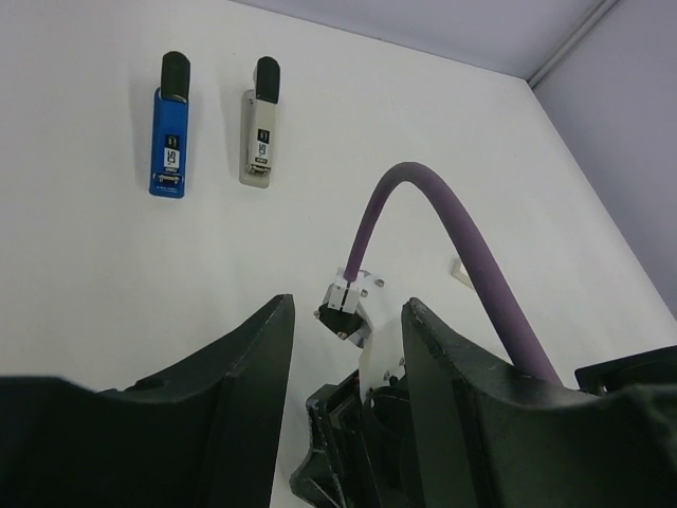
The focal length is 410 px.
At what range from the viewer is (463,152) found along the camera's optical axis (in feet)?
2.216

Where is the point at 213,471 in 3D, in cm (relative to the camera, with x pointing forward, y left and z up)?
(6.6, 2.1, -3.5)

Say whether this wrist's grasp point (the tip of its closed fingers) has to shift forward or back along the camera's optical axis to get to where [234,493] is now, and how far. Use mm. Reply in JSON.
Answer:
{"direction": "back", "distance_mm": 70}

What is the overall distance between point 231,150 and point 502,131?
21.03 inches

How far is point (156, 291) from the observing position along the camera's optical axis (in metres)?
0.356

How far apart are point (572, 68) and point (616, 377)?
932 mm

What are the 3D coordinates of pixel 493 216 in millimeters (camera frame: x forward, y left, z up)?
(621, -225, 58)

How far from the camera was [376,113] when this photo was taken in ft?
2.048

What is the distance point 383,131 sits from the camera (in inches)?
24.02

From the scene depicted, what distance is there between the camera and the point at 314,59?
24.75 inches

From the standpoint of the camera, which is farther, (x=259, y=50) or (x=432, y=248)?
(x=259, y=50)

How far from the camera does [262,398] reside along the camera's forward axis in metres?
0.100

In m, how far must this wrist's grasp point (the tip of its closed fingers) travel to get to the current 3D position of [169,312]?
0.255

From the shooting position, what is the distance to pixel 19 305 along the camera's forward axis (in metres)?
0.308

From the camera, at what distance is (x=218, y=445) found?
6.8cm

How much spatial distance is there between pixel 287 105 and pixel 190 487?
1.778 feet

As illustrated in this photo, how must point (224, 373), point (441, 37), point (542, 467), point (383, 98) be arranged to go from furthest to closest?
1. point (441, 37)
2. point (383, 98)
3. point (224, 373)
4. point (542, 467)

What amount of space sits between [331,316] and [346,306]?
1.4 cm

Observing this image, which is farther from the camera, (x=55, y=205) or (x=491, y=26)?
(x=491, y=26)

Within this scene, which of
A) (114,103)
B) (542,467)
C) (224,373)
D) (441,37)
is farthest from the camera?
(441,37)

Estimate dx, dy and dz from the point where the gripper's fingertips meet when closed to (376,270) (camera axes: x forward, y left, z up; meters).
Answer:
(0.322, -0.036, 0.001)

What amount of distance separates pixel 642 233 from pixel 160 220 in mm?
852

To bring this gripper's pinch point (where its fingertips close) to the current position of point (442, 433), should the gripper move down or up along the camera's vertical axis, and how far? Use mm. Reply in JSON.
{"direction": "down", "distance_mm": 18}

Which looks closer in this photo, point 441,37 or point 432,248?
point 432,248

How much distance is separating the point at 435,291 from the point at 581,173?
1.775 feet

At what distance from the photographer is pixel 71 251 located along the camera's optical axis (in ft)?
1.124

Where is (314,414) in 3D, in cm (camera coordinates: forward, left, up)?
(24.7, 1.8, -9.6)
